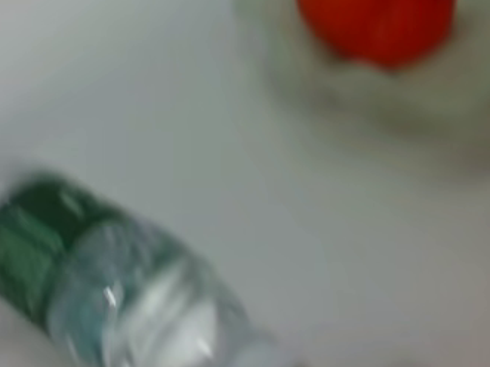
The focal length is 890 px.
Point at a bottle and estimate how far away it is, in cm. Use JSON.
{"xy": [117, 292], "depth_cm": 32.4}
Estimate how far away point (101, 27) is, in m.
0.59
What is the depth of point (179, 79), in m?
0.52
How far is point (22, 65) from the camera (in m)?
0.57
